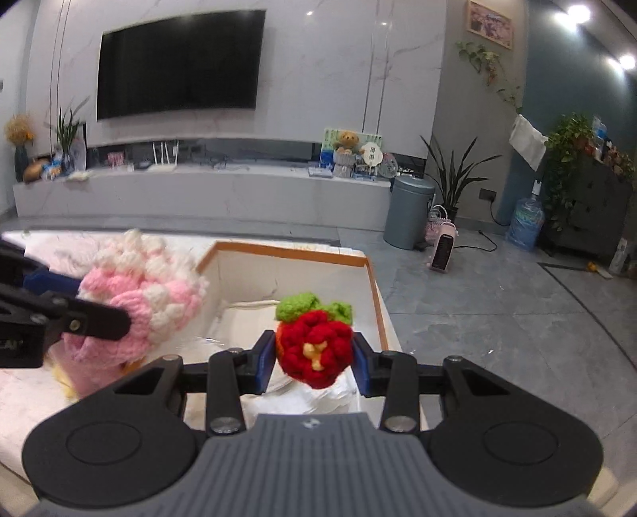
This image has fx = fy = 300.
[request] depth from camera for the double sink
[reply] I don't see the double sink anywhere in the frame.
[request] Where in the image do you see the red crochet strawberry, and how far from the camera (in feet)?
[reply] column 314, row 350, 0.4 feet
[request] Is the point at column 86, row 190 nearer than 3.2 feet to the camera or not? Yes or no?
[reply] no
